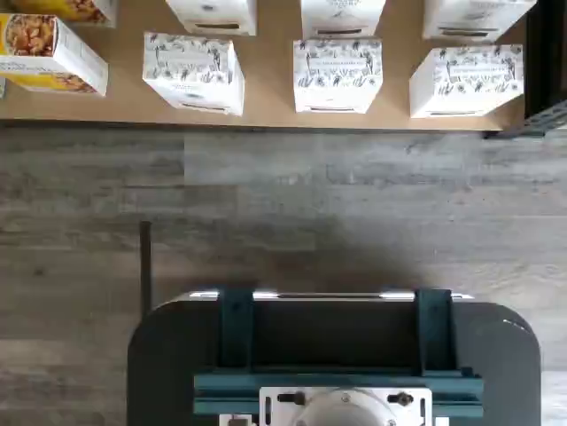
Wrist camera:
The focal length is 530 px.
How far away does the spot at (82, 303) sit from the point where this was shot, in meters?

The spot at (82, 303) sits about 1.004m away.

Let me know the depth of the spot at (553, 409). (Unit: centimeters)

97.6cm from the camera.

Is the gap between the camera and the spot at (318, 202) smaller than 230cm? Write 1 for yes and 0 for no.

1

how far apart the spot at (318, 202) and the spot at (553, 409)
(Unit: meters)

roughly 0.568m

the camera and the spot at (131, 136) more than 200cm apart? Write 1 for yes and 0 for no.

0

